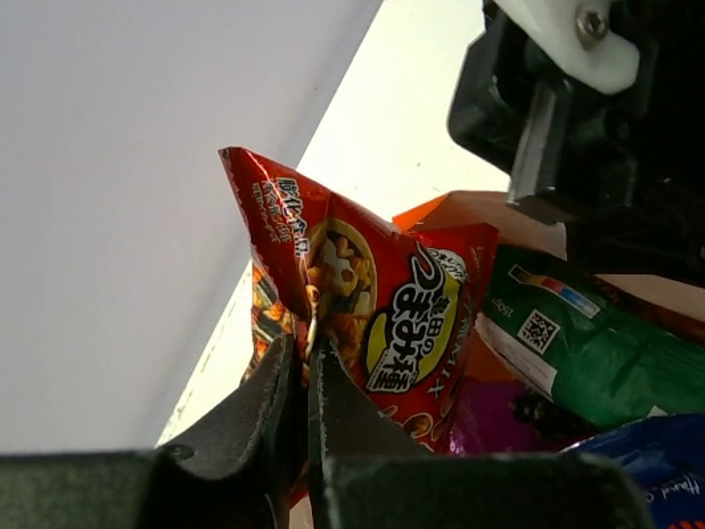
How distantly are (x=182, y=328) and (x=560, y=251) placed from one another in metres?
0.551

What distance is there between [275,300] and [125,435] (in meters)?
0.630

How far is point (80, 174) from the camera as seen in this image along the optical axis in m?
0.537

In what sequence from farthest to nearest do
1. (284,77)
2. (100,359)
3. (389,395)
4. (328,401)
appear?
(284,77) → (100,359) → (389,395) → (328,401)

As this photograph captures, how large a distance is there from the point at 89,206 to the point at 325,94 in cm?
34.0

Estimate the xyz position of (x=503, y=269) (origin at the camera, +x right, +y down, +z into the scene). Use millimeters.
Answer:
(74, 3, 256)

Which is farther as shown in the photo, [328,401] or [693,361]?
[693,361]

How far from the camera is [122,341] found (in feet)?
2.051

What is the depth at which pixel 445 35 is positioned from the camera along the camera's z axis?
60.6cm

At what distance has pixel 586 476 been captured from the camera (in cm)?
3.4

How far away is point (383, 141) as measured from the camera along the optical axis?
60.8 cm

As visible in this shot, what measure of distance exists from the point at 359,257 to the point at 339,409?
2.49 inches

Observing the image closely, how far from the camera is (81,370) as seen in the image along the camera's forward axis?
1.972 feet

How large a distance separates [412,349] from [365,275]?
0.034 metres

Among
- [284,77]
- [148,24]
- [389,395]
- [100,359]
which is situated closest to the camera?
[389,395]

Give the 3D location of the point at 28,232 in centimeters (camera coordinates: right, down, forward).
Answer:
(-33.5, -3.3, 52.0)

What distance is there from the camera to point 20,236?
0.516m

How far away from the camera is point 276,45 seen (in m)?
0.645

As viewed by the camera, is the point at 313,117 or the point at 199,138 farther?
the point at 313,117

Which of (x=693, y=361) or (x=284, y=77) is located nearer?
(x=693, y=361)

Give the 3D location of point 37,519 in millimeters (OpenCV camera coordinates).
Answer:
(-19, 15, 31)

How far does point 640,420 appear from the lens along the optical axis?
0.193m

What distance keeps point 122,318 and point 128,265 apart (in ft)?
0.220
